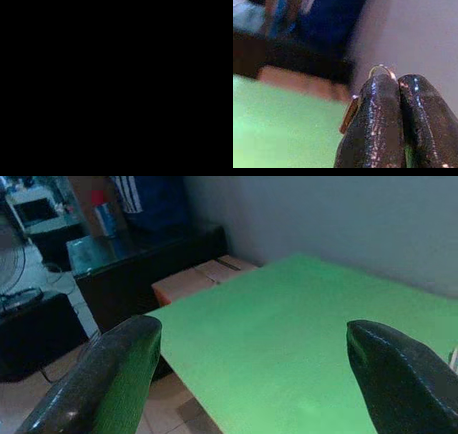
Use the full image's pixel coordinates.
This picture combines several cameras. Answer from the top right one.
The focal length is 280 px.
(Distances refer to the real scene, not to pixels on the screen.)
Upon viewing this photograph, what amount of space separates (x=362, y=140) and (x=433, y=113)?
0.78 inches

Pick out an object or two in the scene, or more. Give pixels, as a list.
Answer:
- keys (351, 114)

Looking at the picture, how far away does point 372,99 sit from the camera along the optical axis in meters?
0.075

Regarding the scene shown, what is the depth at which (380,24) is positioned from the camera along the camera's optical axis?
2.841 feet

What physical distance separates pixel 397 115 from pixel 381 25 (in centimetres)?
81.4

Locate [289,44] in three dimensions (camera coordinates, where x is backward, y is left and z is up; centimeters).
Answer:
(-93.6, 18.1, 13.2)

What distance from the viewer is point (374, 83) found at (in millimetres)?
84

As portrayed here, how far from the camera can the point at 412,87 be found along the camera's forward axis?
0.264 ft

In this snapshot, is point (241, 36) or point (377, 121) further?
point (241, 36)

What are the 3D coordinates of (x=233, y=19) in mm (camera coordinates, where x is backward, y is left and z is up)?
(-971, 375, 222)

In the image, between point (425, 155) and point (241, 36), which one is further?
point (241, 36)

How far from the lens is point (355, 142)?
6.5 centimetres

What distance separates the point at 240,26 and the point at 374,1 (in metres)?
0.458

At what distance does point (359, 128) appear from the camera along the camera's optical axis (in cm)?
6.8

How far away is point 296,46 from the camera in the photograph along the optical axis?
940 millimetres

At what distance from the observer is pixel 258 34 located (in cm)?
91.9
